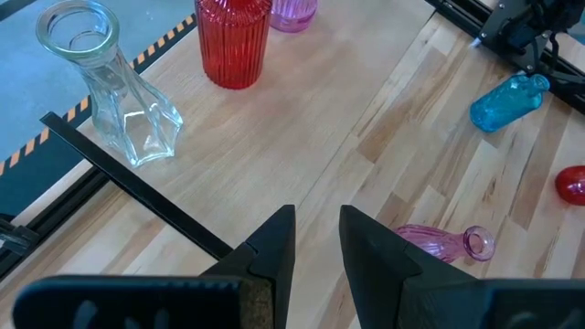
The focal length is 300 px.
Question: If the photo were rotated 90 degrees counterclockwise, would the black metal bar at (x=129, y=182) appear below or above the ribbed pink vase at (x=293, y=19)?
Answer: below

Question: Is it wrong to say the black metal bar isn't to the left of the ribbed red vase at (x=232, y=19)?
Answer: yes

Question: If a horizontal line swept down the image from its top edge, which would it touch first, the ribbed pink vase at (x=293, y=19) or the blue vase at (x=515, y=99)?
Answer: the ribbed pink vase

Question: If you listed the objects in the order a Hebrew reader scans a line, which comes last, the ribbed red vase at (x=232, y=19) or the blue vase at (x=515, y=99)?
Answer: the ribbed red vase

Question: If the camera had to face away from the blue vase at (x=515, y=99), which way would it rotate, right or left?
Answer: left

